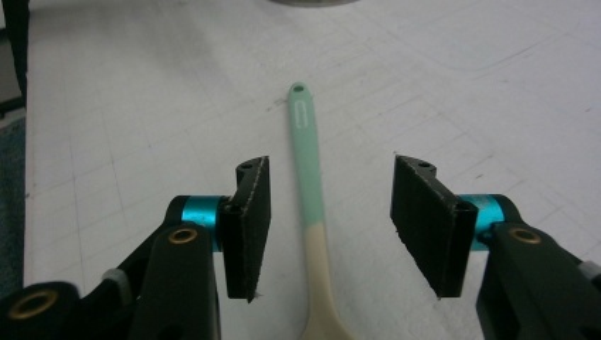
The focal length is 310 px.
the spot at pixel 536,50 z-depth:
8.6 inches.
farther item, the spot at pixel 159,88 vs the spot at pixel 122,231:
The spot at pixel 159,88.
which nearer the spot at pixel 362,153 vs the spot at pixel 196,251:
The spot at pixel 196,251.
